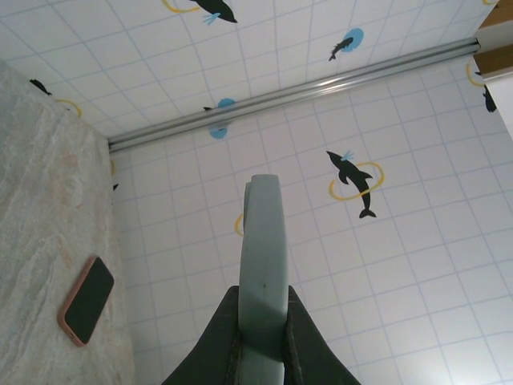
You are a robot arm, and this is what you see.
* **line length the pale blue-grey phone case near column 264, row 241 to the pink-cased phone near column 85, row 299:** 541 mm
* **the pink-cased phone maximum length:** 147 mm
